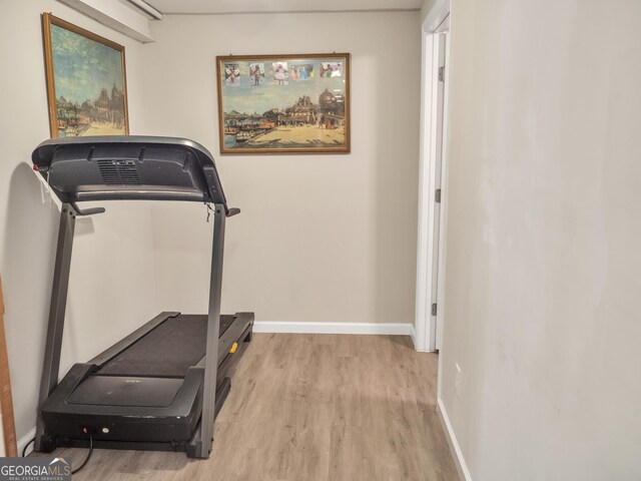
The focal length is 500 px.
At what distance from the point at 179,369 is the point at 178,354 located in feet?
0.77

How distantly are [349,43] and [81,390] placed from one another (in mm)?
2863

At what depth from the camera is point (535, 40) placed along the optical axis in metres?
1.36

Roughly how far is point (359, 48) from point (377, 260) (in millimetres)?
1590

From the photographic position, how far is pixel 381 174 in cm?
379

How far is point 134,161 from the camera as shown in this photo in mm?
2170

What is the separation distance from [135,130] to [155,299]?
1.33 metres

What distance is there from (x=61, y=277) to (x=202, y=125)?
176cm

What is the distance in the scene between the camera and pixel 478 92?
6.44ft

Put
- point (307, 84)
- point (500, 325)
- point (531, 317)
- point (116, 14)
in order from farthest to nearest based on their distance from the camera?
1. point (307, 84)
2. point (116, 14)
3. point (500, 325)
4. point (531, 317)

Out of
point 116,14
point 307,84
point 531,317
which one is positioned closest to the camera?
point 531,317

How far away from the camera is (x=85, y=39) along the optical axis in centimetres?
293

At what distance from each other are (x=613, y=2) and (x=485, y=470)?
1566mm

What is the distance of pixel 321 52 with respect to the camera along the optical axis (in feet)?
12.1

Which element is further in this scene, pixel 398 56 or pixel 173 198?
pixel 398 56

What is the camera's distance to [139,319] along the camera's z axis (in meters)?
3.72

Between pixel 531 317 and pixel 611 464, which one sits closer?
pixel 611 464

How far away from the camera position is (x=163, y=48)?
3742 mm

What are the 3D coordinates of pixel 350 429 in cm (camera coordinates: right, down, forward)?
(15, 98, 258)

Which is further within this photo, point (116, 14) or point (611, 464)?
point (116, 14)

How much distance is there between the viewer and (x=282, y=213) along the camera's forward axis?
3.88 metres

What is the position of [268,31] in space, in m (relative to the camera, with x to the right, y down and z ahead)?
(-0.38, -1.55, 3.69)

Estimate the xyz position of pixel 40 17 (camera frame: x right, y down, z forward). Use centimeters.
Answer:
(-141, -112, 250)
